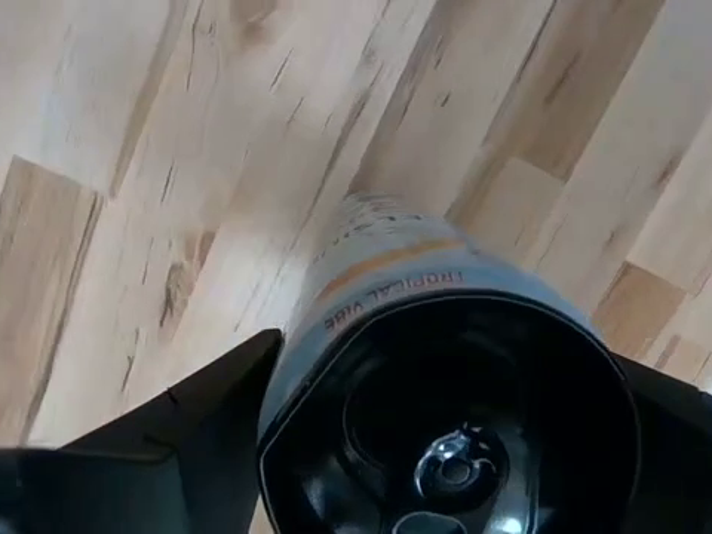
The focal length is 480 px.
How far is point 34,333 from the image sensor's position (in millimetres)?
225

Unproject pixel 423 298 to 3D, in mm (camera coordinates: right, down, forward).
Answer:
(11, 5, 80)

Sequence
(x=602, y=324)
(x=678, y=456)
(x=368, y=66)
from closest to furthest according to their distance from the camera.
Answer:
(x=678, y=456), (x=368, y=66), (x=602, y=324)

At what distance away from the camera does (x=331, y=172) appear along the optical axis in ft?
0.69

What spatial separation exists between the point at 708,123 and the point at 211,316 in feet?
0.80

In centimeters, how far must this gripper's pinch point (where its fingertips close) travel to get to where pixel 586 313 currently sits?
15.3

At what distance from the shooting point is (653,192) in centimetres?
21.5

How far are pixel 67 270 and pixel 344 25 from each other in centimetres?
16.1

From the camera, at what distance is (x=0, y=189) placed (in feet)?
0.69

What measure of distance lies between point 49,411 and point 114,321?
57 millimetres

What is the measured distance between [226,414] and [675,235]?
22.8cm

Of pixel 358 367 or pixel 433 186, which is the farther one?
pixel 433 186

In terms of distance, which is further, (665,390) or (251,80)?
(251,80)

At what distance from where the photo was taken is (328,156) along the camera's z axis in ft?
0.69

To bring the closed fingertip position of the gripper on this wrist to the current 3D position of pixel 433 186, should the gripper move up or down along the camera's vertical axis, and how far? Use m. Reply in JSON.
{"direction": "up", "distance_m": 0.054}

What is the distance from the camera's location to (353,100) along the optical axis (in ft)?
0.67

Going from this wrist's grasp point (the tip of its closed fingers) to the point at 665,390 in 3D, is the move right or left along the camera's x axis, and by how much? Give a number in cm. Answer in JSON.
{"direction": "right", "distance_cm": 3.2}

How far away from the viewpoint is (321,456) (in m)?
0.08

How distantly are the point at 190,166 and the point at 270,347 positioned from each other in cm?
13.9

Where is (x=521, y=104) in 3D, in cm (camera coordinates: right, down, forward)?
(7.2, -7.1, 20.5)

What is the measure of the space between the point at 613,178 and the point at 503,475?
176mm

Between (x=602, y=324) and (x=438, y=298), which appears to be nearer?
(x=438, y=298)

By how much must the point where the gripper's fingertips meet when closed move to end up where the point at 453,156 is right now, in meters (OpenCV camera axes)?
(0.027, -0.067, 0.102)

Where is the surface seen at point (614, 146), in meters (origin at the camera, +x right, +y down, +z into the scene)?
(0.117, -0.055, 0.210)

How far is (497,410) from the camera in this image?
8.5cm

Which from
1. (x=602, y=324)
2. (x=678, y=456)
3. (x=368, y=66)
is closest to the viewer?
(x=678, y=456)

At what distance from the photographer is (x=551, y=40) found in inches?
7.87
